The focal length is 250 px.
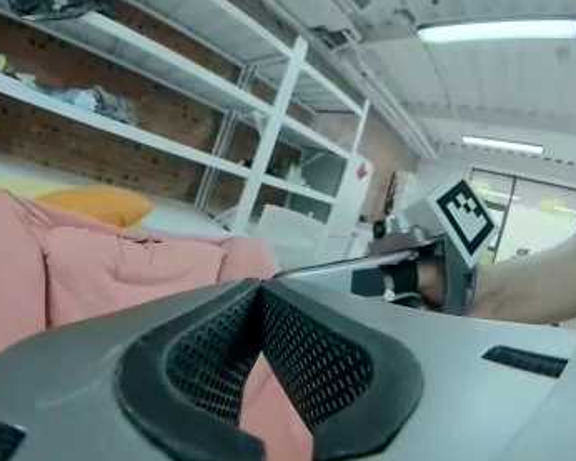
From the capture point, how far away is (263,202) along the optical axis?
2.602 metres

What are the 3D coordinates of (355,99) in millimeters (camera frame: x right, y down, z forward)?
(973, -1738, 3086)

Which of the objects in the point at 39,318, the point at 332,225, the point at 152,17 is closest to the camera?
the point at 39,318

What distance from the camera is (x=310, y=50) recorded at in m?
2.300

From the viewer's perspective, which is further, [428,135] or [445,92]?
[428,135]

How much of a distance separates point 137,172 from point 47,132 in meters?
0.697

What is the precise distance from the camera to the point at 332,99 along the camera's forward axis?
203.5 cm

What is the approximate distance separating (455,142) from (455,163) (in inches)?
21.05

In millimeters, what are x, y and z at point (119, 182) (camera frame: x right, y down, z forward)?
(-1221, -294, 1562)

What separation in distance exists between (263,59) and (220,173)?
1.039m

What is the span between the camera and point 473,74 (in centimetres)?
232.8

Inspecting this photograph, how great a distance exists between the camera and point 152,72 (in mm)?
1316

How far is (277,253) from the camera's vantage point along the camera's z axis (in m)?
1.739

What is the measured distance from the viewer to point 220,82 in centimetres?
115.4

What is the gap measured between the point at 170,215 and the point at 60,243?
1.228m

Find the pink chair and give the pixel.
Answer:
(100, 273)

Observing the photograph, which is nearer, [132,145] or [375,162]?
[132,145]

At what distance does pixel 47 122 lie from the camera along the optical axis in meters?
1.078
